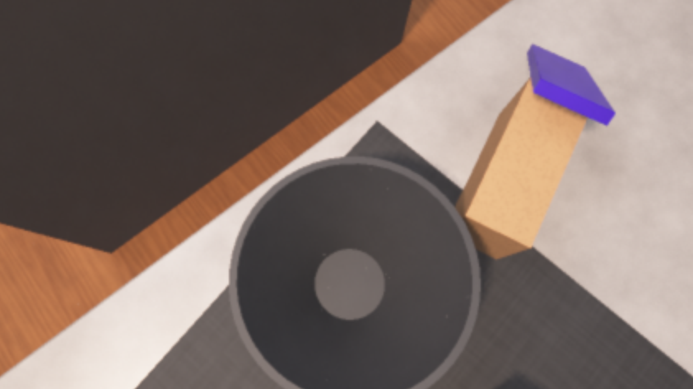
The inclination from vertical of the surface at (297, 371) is 28 deg.
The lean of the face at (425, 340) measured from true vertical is 30 deg.
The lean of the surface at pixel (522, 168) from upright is 90 deg.
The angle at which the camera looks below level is 77 deg.
